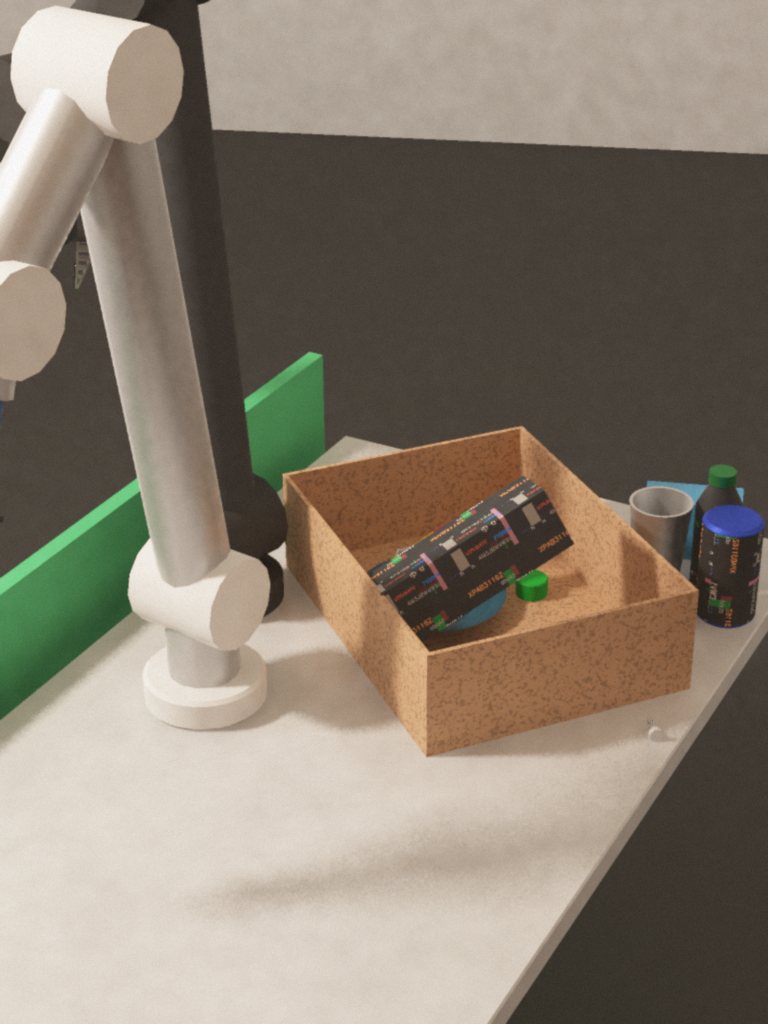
[request] The point at (393,436) or the box at (473,557): which one is nearer the camera?
[reply] The box at (473,557)
[request] What distance is the cylinder at (532,586) from the camera at? In cm, please.
[reply] Approximately 212cm
[request] Distance of the can at (729,566) from the lens? In cm, please.
[reply] Approximately 204cm
